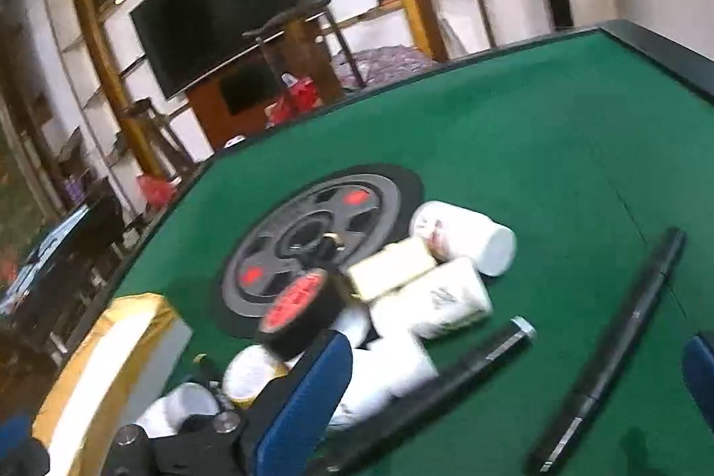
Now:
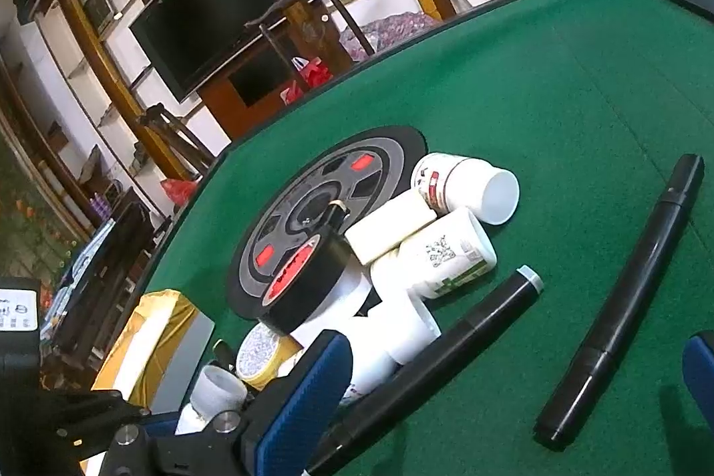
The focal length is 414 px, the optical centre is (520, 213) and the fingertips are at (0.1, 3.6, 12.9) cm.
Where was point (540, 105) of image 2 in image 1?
[535, 164]
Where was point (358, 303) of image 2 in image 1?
[358, 337]
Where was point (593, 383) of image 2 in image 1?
[581, 424]
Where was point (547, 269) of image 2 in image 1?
[539, 322]
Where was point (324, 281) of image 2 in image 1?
[327, 315]
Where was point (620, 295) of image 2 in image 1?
[607, 349]
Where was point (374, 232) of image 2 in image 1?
[377, 273]
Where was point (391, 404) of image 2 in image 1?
[389, 432]
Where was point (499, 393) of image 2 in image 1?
[489, 429]
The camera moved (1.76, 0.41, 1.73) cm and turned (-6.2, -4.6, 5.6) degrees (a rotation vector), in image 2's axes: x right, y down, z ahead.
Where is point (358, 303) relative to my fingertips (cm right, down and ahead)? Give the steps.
In image 1: (358, 337)
Lens distortion: significant, but it mostly cancels in the depth
Without the rotation = (358, 337) rotated by (6.2, 4.6, -5.6) degrees = (409, 300)
Shift in x = 409 - 358 = 51 px
Pixels from centre = 409 - 520 = -111 px
Depth = (focal length * move right - pixels from centre * move ahead) / shift = (414 * 1.76 - (-111) * 1.73) / 51 = (728.64 - (-192.03)) / 51 = 920.67 / 51 = 18.1 cm
Right of the camera ≈ -7.6 cm
Down from the camera ≈ 4.2 cm
Offset = (right, down, depth) - fingertips = (-7.6, 4.2, 18.1) - (0.1, 3.6, 12.9) = (-7.7, 0.6, 5.2) cm
Between the fingers? no
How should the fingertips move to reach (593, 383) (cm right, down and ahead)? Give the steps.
In image 1: (581, 424)
Lens distortion: too large to triangulate
Depth by eye ≈ 12.6 cm
Right of the camera ≈ 2.4 cm
Down from the camera ≈ 5.6 cm
Offset = (right, down, depth) - fingertips = (2.4, 5.6, 12.6) - (0.1, 3.6, 12.9) = (2.3, 2.0, -0.3) cm
Between the fingers? maybe
